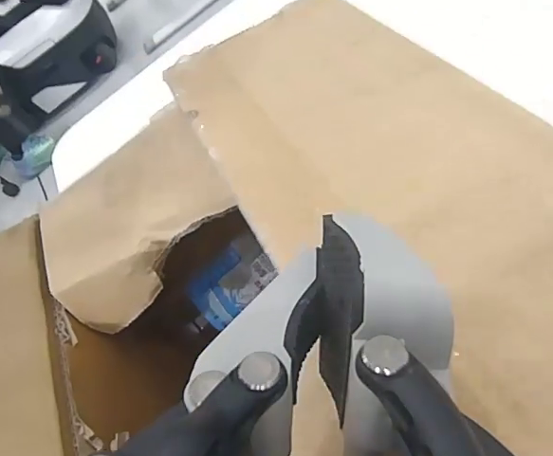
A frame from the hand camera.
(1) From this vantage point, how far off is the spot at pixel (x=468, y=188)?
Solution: about 6.1 in
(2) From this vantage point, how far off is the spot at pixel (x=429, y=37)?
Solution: about 18.3 in
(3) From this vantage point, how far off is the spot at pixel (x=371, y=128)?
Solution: about 7.6 in
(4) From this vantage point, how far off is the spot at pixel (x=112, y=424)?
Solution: about 8.5 in
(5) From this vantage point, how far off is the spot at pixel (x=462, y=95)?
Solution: about 7.2 in
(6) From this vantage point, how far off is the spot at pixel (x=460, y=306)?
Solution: about 5.1 in
